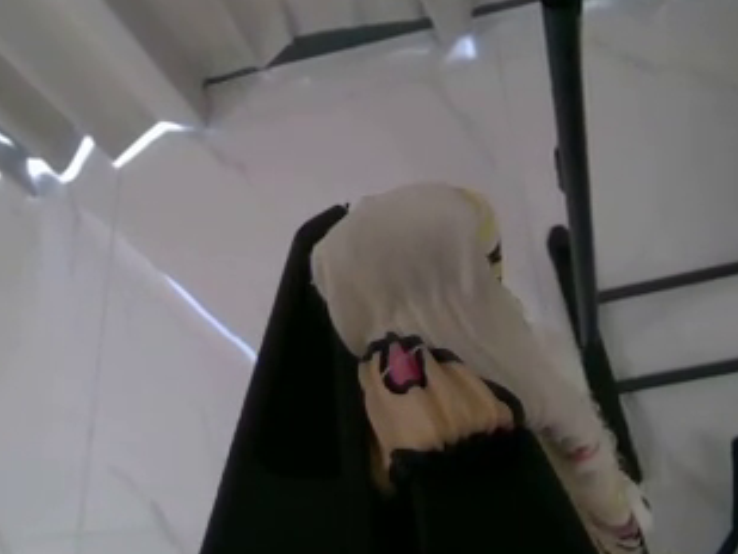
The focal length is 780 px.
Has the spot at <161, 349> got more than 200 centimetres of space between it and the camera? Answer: nope
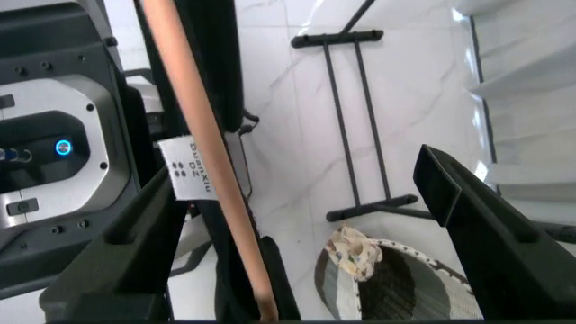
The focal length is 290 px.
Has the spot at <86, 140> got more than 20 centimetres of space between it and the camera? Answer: yep
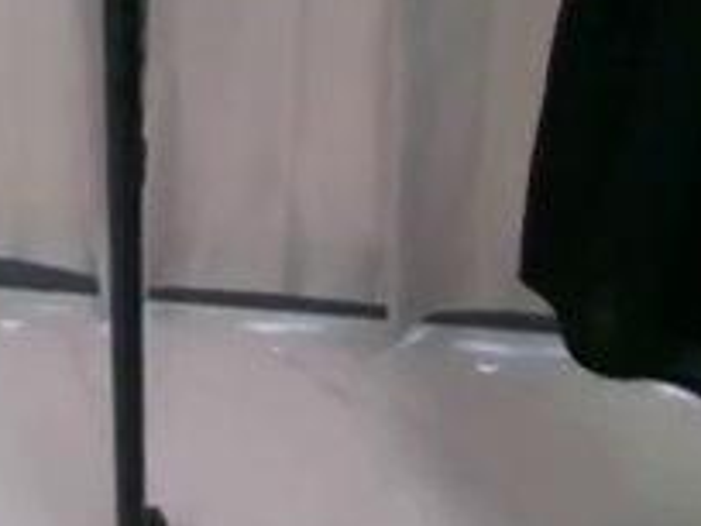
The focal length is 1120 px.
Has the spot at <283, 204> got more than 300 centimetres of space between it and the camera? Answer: nope
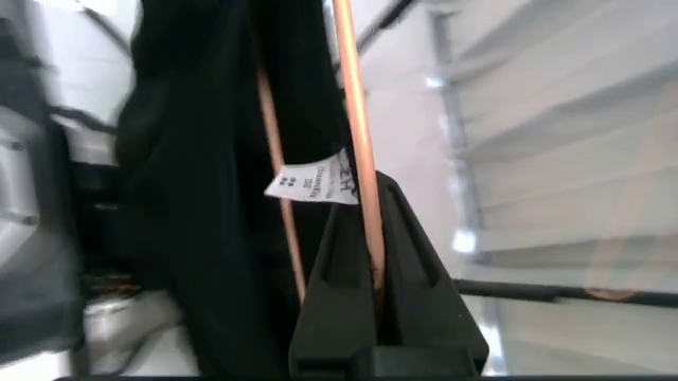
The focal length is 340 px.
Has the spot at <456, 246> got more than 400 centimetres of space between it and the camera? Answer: nope
